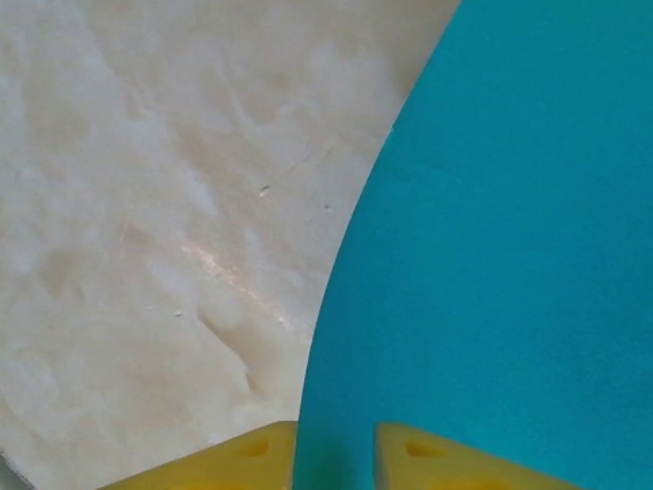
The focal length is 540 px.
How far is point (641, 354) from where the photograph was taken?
100 millimetres

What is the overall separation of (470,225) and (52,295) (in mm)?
123

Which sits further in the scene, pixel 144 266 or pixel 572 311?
pixel 144 266

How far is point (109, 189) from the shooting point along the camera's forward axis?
5.86 inches

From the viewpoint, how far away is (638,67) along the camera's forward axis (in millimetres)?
97

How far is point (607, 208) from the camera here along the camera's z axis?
10.0 cm

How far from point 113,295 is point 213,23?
7.9cm

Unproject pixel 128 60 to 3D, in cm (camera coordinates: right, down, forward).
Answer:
(-5.3, -5.0, 14.4)

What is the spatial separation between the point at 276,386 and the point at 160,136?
0.072 metres

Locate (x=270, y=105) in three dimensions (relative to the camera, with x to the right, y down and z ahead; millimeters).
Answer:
(-14, -34, 131)

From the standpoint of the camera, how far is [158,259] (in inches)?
5.72

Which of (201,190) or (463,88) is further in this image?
(201,190)

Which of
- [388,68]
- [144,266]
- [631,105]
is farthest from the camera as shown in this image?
[144,266]

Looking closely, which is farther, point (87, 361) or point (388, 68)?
point (87, 361)

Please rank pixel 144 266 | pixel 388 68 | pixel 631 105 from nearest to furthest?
1. pixel 631 105
2. pixel 388 68
3. pixel 144 266

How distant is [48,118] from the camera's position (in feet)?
0.506

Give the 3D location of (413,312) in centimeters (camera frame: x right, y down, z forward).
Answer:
(1.8, 1.4, 11.1)

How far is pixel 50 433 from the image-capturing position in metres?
0.163

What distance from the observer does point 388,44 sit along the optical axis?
121mm

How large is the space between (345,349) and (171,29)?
94 millimetres

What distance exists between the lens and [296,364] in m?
0.134

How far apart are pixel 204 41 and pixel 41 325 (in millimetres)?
97

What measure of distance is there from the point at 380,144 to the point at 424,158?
16 mm
